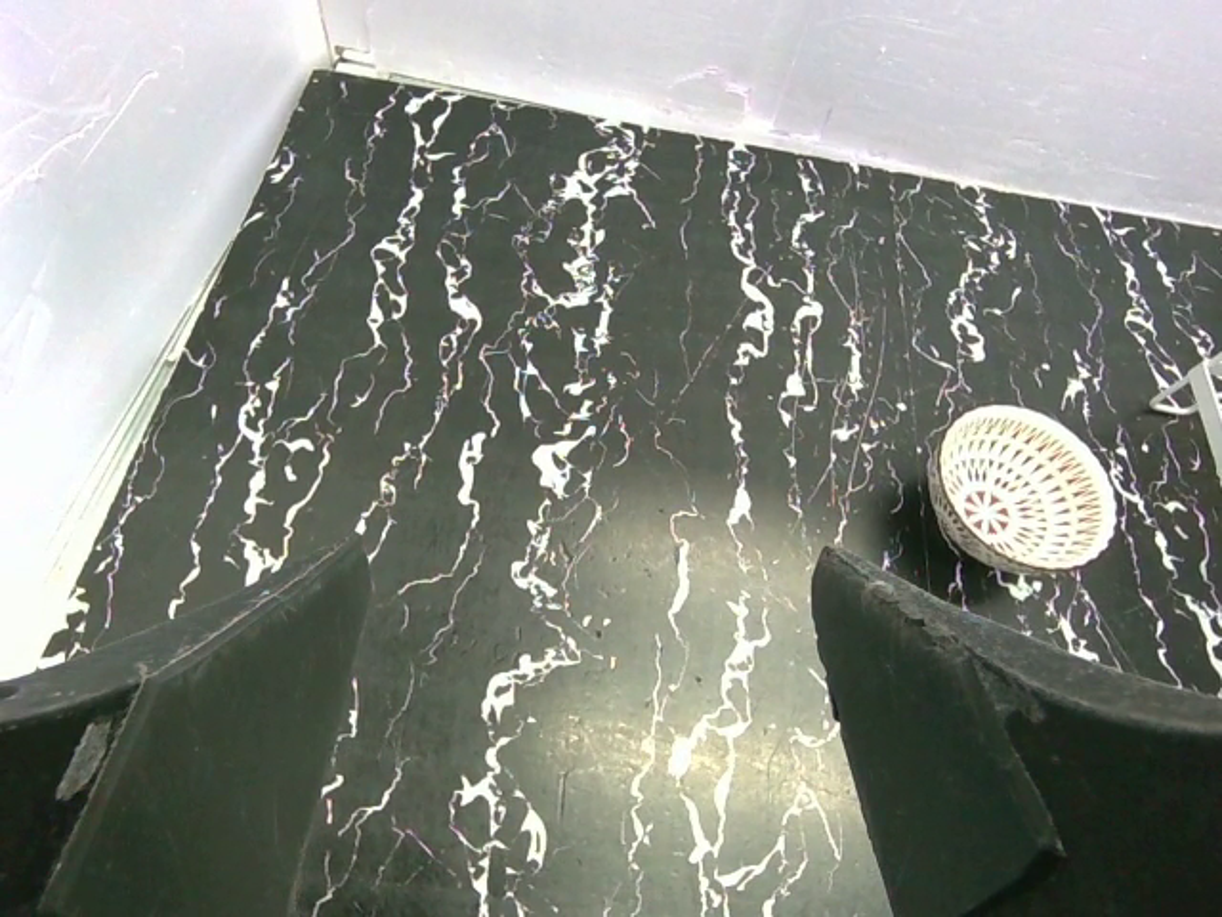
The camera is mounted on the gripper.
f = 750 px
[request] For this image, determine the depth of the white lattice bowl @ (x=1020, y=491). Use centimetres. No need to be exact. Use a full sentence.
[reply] The estimated depth of the white lattice bowl @ (x=1020, y=491) from the camera is 49 cm.
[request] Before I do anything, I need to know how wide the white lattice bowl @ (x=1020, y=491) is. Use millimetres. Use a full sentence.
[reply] The white lattice bowl @ (x=1020, y=491) is roughly 114 mm across.
